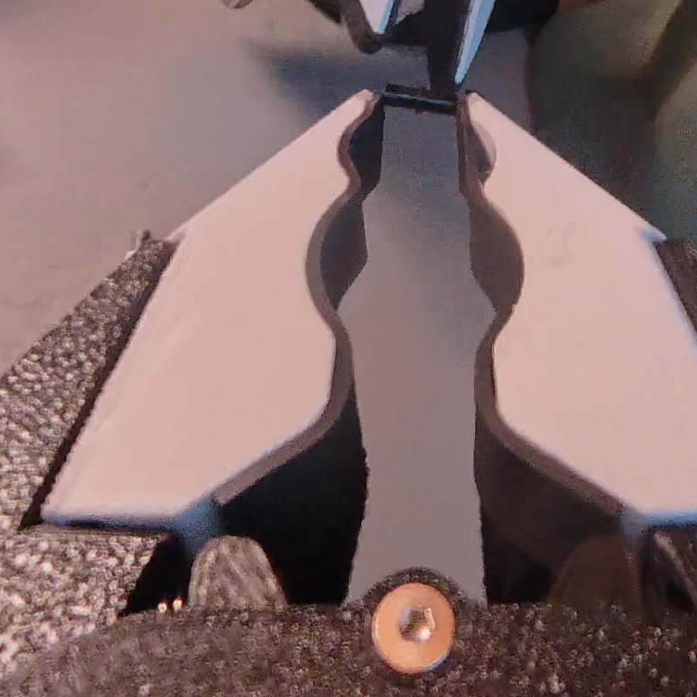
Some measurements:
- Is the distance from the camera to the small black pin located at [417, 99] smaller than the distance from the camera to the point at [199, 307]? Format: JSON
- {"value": false}
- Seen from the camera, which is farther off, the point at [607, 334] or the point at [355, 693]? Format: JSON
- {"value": "point at [607, 334]"}
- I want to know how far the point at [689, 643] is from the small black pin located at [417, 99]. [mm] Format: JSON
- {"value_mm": 141}
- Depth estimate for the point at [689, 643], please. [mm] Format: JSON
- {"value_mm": 55}
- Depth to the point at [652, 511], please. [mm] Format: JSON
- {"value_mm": 66}
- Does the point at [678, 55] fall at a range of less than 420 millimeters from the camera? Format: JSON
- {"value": true}
